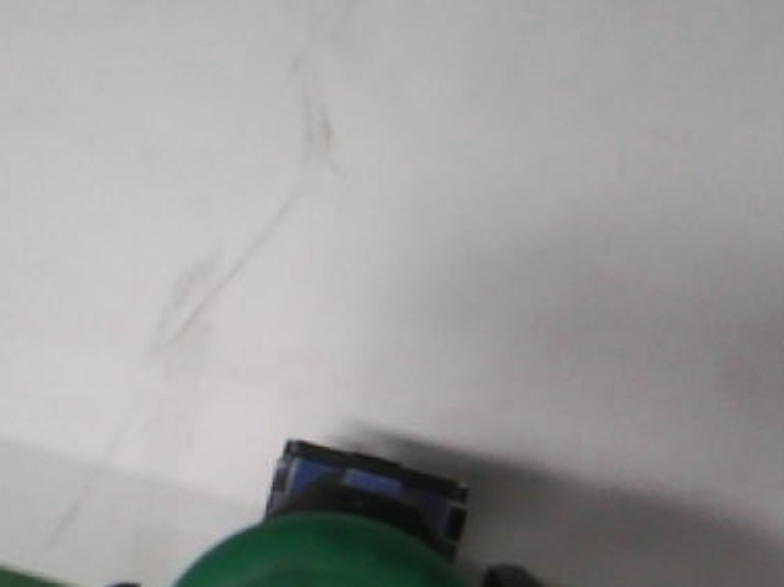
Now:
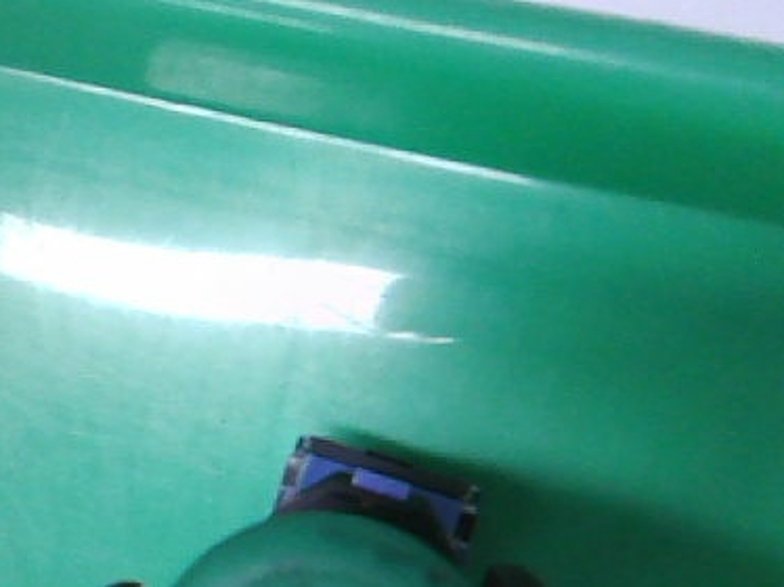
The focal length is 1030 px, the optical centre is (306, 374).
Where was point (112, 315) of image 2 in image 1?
out of view
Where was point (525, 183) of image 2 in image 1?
out of view
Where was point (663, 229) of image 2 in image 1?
out of view
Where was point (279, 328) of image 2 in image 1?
out of view
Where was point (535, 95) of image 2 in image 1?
out of view
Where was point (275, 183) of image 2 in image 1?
out of view
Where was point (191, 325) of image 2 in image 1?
out of view
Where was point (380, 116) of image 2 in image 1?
out of view
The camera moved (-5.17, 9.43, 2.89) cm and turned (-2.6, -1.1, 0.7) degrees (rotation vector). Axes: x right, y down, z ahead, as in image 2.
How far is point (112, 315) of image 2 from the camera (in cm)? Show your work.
Match in image 1: out of view, so can't triangulate
Depth by eye ≈ 18.5 cm
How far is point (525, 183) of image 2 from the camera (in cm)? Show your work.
Match in image 1: out of view, so can't triangulate
Depth by eye ≈ 17.1 cm
